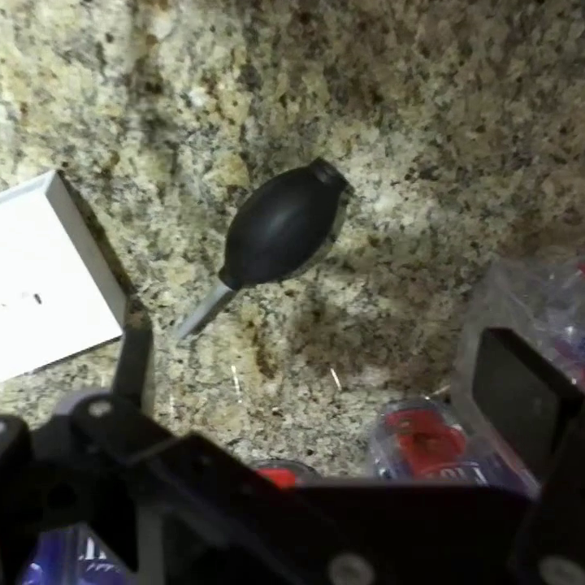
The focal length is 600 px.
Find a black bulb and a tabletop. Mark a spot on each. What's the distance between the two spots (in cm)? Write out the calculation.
Black bulb: at (283, 224), depth ≈ 33.7 cm
Tabletop: at (414, 98), depth ≈ 35.8 cm
Gap in the image plane ≈ 11.3 cm
Depth gap = 35.8 - 33.7 = 2.1 cm
Distance = √(gap in the image plane² + depth gap²) = √(11.3² + 2.1²) = 11.5 cm
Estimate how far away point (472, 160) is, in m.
0.380
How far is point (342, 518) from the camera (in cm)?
8.9
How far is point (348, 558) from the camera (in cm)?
7.0
